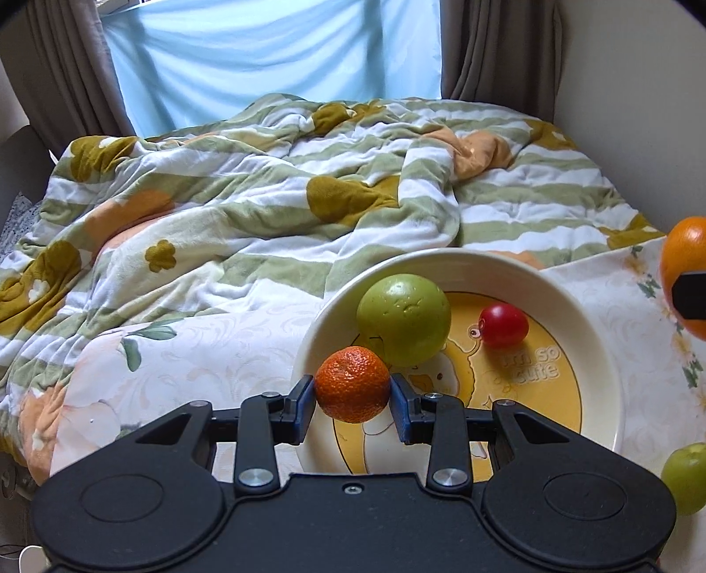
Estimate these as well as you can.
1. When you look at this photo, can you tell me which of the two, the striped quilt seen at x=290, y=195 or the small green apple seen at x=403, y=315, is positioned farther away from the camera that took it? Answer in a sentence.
The farther one is the striped quilt.
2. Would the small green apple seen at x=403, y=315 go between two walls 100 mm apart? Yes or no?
Yes
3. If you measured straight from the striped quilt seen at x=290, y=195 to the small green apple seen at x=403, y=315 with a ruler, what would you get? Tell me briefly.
Around 465 mm.
